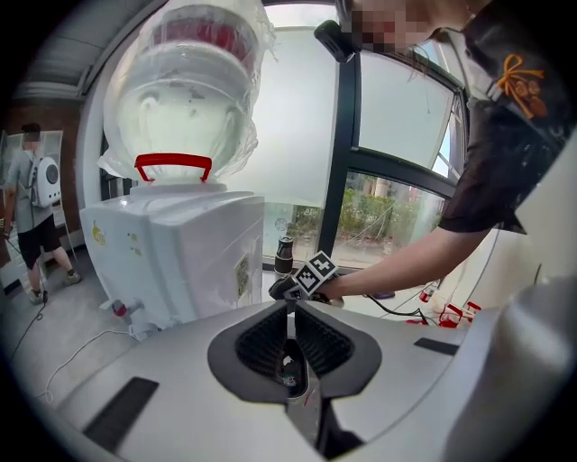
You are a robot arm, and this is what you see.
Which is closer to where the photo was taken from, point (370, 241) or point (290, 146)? Point (290, 146).
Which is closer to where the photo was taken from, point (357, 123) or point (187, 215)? Point (187, 215).
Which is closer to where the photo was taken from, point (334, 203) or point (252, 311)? Point (252, 311).
